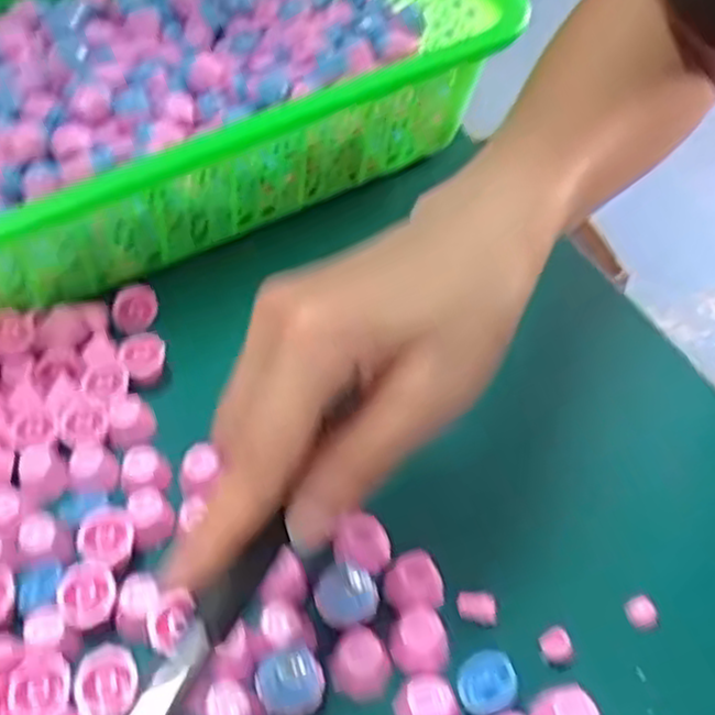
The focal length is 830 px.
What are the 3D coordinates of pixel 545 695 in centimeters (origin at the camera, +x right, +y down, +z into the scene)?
(6.0, 10.9, 27.7)

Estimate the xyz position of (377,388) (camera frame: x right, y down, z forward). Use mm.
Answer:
(5, 9, 231)

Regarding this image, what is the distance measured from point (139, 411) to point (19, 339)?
6.8 centimetres

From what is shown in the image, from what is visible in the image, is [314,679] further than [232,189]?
No

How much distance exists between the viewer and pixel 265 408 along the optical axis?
0.735ft

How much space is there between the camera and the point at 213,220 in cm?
40.2

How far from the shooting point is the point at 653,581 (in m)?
0.31

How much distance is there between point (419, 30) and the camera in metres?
0.48

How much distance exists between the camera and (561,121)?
0.33m

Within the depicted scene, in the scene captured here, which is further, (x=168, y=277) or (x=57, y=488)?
(x=168, y=277)

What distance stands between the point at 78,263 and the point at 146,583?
0.15 m

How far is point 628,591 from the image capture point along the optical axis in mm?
305

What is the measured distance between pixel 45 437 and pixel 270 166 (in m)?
0.16

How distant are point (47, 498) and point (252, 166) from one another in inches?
6.93

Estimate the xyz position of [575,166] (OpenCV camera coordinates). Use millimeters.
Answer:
(80, -71, 314)

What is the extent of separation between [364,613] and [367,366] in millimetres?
100

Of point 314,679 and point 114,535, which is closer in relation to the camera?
point 314,679

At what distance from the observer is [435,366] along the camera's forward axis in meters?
0.24

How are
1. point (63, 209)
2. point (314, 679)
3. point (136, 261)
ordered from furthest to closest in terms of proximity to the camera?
point (136, 261) > point (63, 209) > point (314, 679)

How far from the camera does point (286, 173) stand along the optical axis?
40.6cm

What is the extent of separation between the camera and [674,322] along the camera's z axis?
1.40 metres

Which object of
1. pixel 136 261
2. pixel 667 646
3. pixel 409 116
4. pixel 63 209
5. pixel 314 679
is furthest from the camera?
pixel 409 116

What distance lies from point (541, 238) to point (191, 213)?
17.9cm
